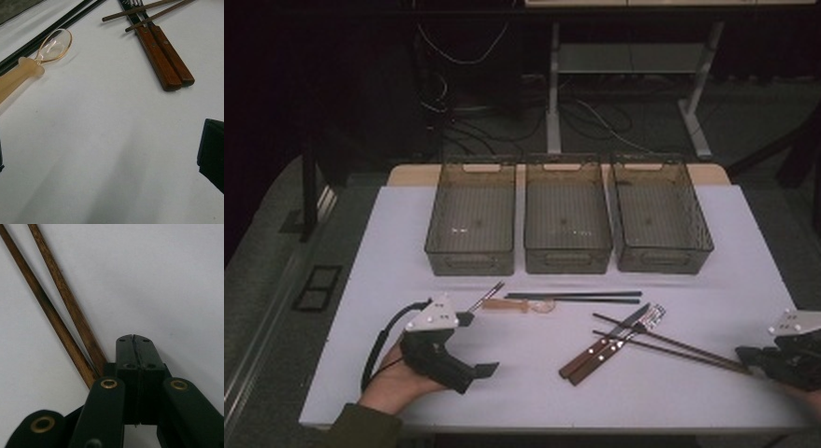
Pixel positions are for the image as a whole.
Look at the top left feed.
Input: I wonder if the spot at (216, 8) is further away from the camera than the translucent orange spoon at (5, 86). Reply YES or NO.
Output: YES
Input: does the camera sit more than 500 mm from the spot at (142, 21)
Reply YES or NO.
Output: NO
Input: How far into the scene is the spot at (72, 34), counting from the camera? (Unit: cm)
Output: 22.9 cm
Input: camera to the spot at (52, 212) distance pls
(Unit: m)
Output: 0.118 m
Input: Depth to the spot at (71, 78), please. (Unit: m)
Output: 0.187 m
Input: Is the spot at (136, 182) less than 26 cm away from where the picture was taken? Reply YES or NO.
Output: YES
